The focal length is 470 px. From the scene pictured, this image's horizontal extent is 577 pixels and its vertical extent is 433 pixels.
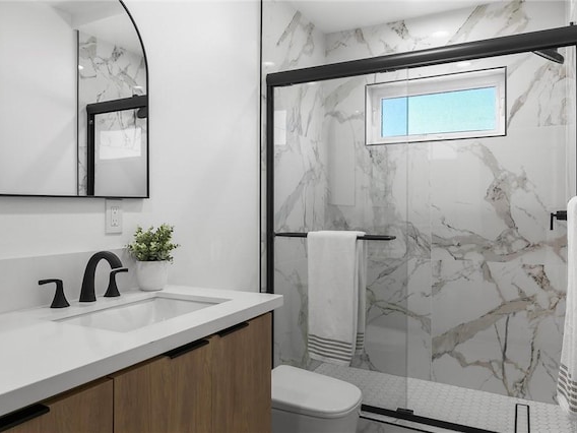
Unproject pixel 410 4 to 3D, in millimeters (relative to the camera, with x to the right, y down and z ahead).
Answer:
(746, -1292, 2874)

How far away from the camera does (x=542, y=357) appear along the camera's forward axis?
229 cm

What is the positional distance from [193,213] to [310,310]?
2.56ft

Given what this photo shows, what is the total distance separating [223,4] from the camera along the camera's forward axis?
7.53 feet

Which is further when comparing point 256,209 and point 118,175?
point 256,209

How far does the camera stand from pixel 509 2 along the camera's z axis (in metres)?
2.75

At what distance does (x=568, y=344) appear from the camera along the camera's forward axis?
1501mm

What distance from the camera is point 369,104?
2306 millimetres

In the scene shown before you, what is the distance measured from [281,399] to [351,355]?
18.2 inches

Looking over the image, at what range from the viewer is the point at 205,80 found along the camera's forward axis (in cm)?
213

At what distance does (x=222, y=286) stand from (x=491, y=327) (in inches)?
55.2

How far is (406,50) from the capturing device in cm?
303

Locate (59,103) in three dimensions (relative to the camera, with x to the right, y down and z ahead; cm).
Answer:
(-70, -35, 141)

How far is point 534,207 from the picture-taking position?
219 cm

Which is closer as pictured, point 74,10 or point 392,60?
point 74,10

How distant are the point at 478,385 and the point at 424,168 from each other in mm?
1212

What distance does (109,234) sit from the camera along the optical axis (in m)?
1.61

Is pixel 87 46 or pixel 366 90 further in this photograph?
pixel 366 90

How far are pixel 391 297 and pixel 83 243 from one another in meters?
1.44

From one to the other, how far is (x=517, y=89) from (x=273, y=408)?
178 cm

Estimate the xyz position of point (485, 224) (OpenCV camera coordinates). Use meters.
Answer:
(0.97, 0.04, 2.34)
